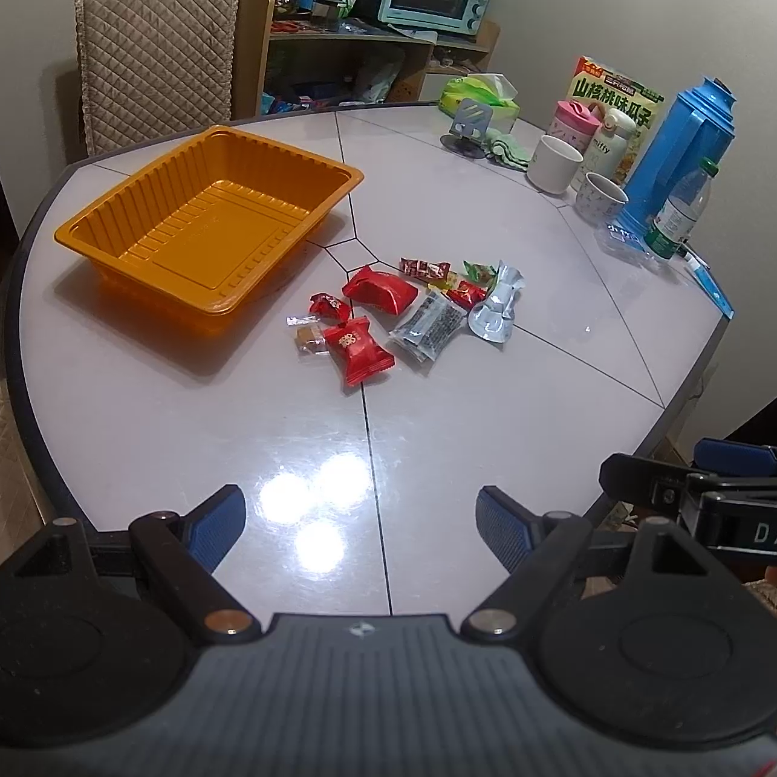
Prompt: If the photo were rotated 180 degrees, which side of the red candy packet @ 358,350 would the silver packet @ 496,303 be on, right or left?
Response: Left.

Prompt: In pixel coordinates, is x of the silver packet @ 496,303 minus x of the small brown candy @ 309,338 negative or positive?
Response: Positive.

